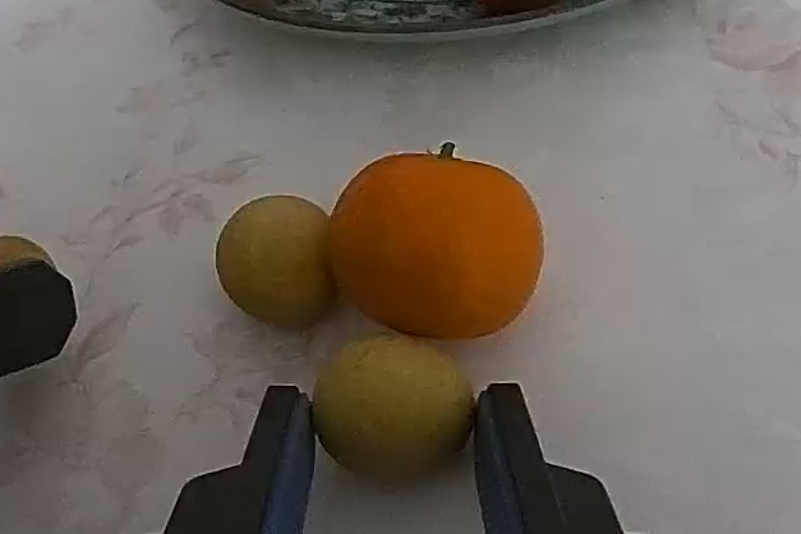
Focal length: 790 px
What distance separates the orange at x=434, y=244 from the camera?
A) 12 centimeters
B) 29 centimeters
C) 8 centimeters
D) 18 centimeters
A
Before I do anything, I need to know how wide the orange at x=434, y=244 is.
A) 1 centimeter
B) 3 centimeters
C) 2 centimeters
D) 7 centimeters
B
